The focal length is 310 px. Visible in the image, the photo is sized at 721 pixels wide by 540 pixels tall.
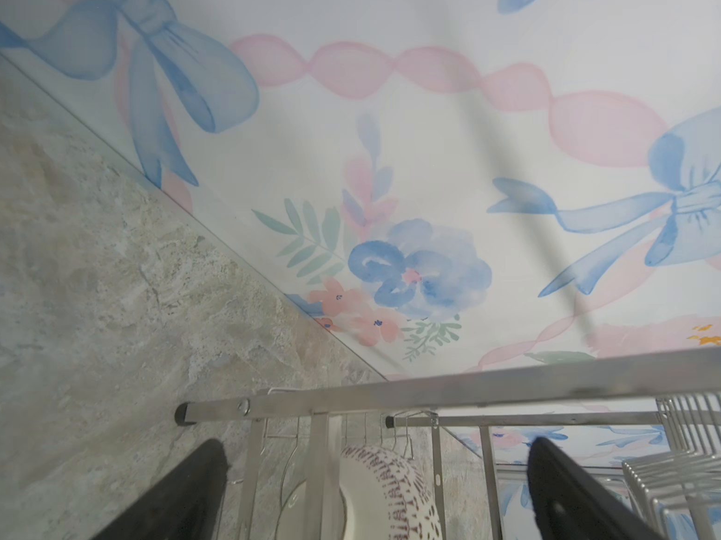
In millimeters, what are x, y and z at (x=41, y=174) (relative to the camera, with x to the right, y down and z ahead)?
(-203, -57, 213)

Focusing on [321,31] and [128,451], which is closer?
[321,31]

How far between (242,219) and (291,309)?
11.1cm

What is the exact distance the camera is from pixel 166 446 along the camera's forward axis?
232mm

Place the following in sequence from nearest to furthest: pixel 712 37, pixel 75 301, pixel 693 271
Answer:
pixel 712 37 < pixel 75 301 < pixel 693 271

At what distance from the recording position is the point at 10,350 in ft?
0.600

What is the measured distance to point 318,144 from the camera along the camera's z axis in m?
0.235

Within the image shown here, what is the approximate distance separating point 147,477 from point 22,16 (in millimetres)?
283

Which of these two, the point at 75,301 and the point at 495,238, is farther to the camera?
the point at 495,238

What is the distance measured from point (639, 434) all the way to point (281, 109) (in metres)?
0.798

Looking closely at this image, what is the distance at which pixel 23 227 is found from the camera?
20.0 centimetres

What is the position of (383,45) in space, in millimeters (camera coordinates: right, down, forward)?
(14, -122, 183)

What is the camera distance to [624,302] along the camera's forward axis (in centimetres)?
31.1

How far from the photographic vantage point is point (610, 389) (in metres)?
0.104

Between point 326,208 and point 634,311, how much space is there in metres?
0.342

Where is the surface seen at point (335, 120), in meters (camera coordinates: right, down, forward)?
(-0.017, -0.097, 0.220)

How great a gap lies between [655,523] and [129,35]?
0.456 m

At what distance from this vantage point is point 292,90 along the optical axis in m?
0.210

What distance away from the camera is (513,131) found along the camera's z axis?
206mm

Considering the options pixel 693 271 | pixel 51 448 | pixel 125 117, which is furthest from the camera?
pixel 693 271

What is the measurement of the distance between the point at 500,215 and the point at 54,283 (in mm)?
315

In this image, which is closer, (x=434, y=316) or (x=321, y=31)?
(x=321, y=31)

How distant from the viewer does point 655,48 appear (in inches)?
6.39
